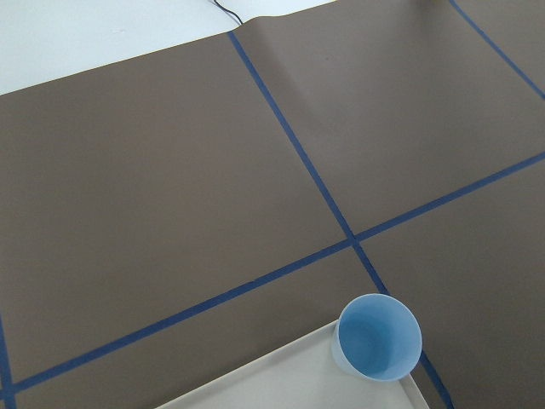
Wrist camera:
I want to know how far the point at (236, 23) is from the camera. In inches, please.
=> ~31.6in
Does the gap between the lens and the point at (250, 391) exceed 30in? (Y/N)
=> N
Camera distance of the point at (59, 327)? In inches, please.
=> ~16.7in
Let me know the depth of the point at (330, 97). In inches, please.
=> ~23.1in
Estimate the camera's range to the point at (236, 300). In inches, please.
=> ~17.6in
The point at (416, 238) and the point at (397, 305): which is further from the camera?
=> the point at (416, 238)
